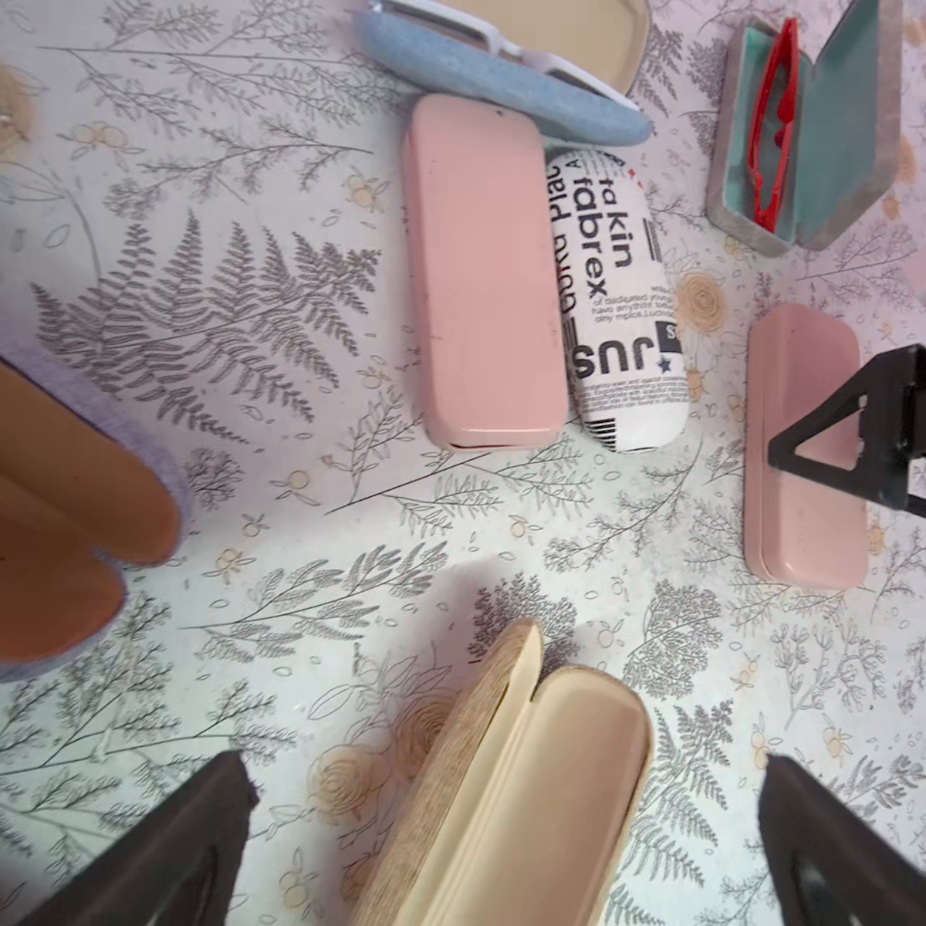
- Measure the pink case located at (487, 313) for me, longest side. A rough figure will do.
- close to 0.16 m
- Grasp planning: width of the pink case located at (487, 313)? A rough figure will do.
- Close to 0.07 m.
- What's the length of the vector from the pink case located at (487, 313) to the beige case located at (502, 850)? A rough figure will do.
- Around 0.23 m.
